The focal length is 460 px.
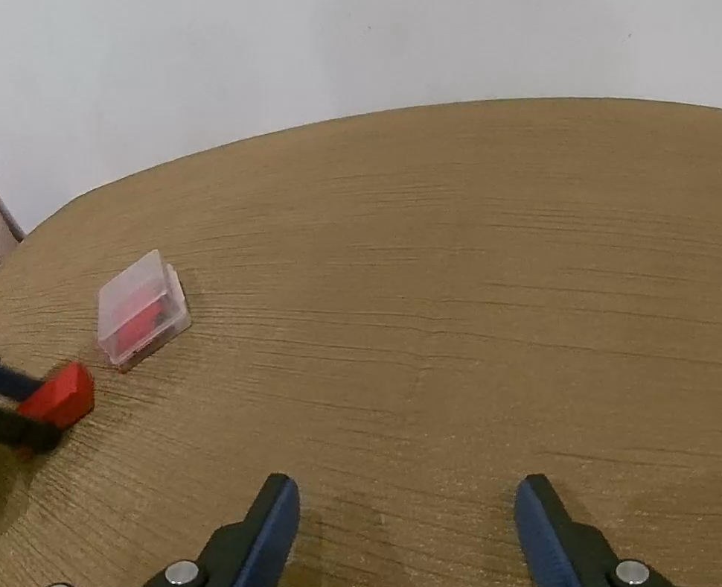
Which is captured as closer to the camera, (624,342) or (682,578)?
(682,578)

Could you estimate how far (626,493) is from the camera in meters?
0.099

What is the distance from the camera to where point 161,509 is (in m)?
0.137

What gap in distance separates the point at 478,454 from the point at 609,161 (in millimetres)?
205

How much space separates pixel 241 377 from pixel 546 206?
6.46 inches

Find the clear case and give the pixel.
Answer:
[144, 305]

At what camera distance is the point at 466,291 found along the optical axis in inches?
7.10

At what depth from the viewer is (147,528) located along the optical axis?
132 millimetres

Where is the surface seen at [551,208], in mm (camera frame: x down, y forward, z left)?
(-44, 211, -93)

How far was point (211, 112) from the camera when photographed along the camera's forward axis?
49.1 cm

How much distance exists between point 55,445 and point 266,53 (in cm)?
40.0

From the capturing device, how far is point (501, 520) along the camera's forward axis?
0.349 feet

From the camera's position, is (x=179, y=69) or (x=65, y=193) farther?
(x=65, y=193)

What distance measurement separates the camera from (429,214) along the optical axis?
0.234 metres

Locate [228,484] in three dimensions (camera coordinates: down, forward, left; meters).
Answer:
(0.062, 0.139, 0.046)

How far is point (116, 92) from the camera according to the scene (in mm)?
510

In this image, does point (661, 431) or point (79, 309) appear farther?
point (79, 309)

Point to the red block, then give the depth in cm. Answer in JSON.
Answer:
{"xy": [61, 402], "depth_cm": 18.7}

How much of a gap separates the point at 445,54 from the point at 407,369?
32.2 centimetres
